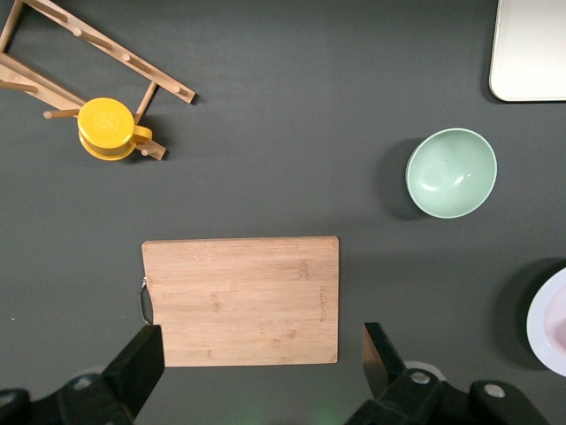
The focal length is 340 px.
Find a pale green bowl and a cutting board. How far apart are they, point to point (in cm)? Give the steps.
Pale green bowl: at (453, 167), depth ≈ 54.5 cm
Cutting board: at (236, 301), depth ≈ 59.5 cm
Offset in the image plane ≈ 41.9 cm
Depth offset = 59.5 - 54.5 = 5.0 cm
Total distance = sqrt(offset in the image plane^2 + depth offset^2) = sqrt(41.9^2 + 5.0^2) = 42.2 cm
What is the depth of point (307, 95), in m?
0.53
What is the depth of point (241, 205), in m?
0.57
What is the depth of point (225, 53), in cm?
51.7
